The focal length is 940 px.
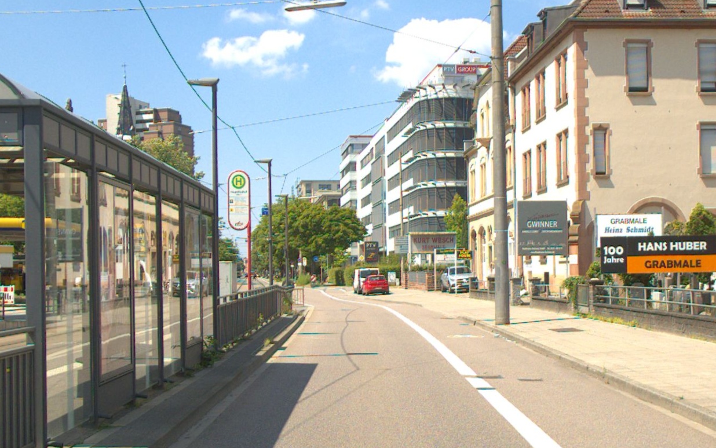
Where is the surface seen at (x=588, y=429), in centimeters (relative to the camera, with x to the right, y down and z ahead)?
(225, 191, 897)

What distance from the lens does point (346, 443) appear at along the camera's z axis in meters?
8.37

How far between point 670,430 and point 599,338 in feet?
34.1

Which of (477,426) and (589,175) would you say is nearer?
(477,426)

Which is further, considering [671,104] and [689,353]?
[671,104]

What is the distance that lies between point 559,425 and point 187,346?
541cm

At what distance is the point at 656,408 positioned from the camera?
34.6 ft

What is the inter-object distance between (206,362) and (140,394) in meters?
4.09

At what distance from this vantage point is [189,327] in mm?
12713

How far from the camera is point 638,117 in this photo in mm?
39526

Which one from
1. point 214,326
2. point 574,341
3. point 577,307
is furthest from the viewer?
point 577,307

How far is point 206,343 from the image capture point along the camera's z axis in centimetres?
1395

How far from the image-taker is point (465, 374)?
1434 centimetres

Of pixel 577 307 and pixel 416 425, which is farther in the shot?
pixel 577 307

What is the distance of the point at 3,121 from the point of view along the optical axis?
23.4ft

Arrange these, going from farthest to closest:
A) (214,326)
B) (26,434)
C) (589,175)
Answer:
(589,175) > (214,326) > (26,434)

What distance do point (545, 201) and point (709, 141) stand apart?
24.9 ft

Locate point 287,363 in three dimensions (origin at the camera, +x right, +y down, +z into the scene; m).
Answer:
(-1.20, 2.28, 16.04)

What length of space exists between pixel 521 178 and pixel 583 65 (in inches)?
434

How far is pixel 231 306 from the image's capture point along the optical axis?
1751 centimetres

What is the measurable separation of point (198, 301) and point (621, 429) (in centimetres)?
692

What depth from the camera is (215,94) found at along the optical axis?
17.0m

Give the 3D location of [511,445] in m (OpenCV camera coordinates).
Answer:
(1.38, 1.90, 8.27)
